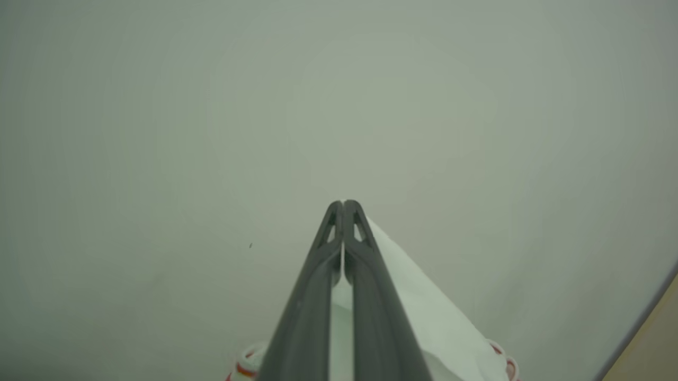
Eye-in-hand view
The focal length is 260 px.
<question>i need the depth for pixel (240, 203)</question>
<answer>39.1 cm</answer>
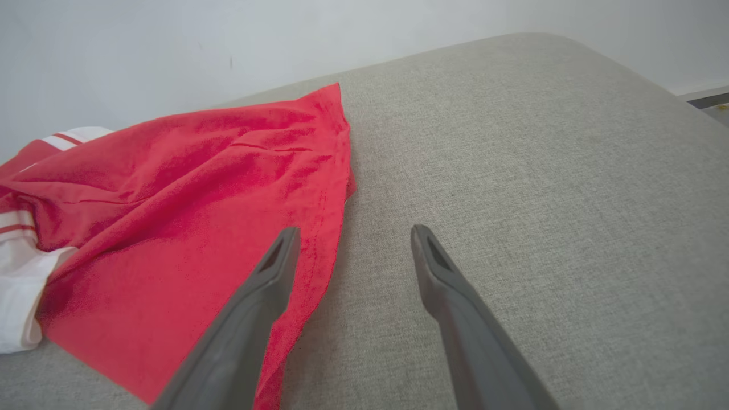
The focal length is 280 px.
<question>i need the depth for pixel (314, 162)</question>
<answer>20.6 cm</answer>
